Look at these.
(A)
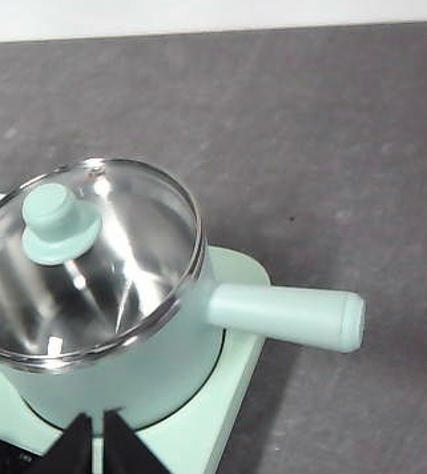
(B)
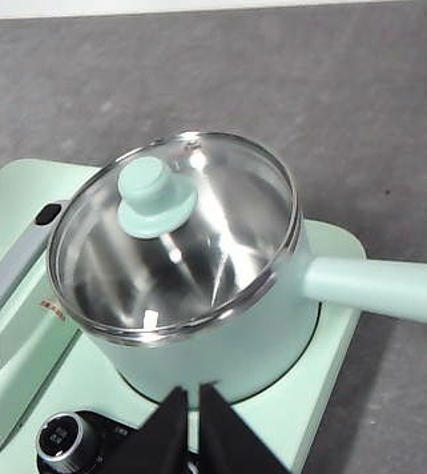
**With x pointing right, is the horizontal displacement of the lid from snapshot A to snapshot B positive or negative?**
positive

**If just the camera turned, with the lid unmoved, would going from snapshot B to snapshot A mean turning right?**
yes

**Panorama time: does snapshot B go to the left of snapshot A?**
yes

